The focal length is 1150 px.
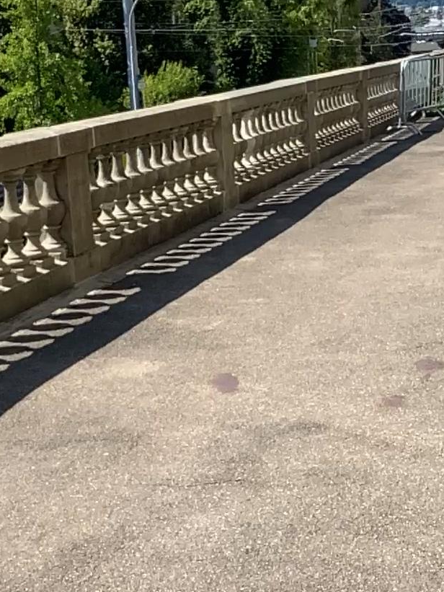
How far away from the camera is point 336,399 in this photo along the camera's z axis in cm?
490

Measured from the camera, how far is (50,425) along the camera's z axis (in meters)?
5.02

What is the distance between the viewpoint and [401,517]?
12.0 ft

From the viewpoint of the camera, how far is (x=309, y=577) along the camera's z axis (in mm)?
3337

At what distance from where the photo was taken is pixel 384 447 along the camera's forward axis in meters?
4.27

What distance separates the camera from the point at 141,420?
4.95 m

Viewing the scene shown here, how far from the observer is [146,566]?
11.5 ft
